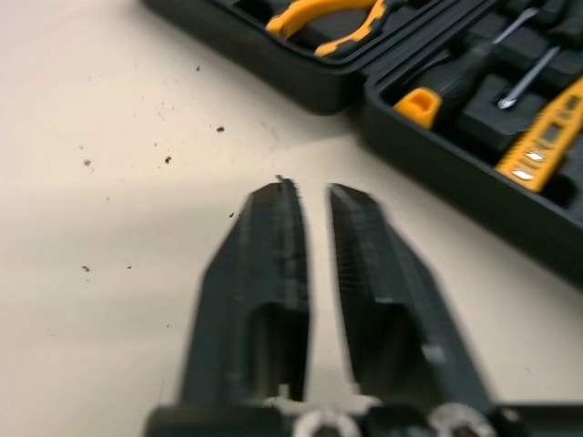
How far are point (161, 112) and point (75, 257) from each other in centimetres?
9.7

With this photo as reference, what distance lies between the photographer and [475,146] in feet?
0.555

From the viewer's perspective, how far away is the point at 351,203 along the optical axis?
7.8 cm

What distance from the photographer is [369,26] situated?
0.195m

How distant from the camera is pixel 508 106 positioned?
0.569 ft

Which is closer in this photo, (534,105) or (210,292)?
(210,292)

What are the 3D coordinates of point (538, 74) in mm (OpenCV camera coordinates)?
(127, -74, 183)

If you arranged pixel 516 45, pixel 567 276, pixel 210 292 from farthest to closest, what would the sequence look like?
pixel 516 45 → pixel 567 276 → pixel 210 292

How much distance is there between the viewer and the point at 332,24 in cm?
20.2

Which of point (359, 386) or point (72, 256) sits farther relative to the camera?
point (72, 256)

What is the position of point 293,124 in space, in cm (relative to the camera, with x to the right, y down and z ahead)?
(0.0, -5.0, 19.4)

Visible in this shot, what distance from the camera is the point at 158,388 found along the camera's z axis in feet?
0.403

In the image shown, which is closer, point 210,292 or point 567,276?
point 210,292

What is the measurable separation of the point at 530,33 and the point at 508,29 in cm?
1.2

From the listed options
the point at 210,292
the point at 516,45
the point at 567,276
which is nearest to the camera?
the point at 210,292

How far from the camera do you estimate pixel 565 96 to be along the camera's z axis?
17.4cm

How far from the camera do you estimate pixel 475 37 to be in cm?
19.5

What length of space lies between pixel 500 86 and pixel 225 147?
146 millimetres

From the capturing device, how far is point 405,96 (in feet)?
0.582

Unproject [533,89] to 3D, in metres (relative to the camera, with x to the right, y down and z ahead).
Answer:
(0.125, -0.066, 0.183)

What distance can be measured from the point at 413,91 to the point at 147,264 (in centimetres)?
14.5

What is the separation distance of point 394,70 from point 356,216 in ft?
0.418

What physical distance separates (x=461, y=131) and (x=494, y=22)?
3.31 inches
